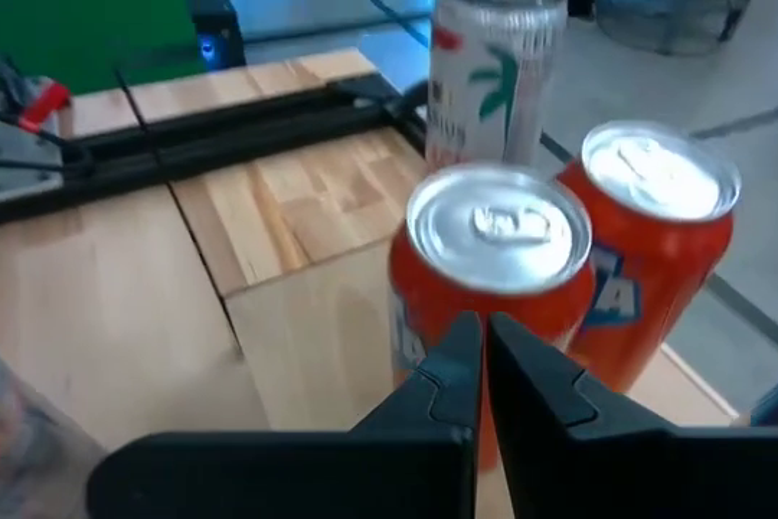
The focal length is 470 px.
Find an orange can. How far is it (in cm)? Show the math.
Pixel: (490, 244)
Opposite edges: (389, 277), (588, 262)
Apparent size = √((588 − 389)² + (277 − 262)²) = 200 px
Physical size ≈ 5.7 cm
Distance from the camera = focal length × physical size ÷ apparent size = 470 × 5.7 ÷ 200 = 13.4 cm
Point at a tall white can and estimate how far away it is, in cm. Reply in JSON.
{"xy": [497, 38], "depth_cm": 17.9}
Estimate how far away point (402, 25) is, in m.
2.832
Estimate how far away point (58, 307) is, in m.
0.304
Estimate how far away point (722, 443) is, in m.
0.035
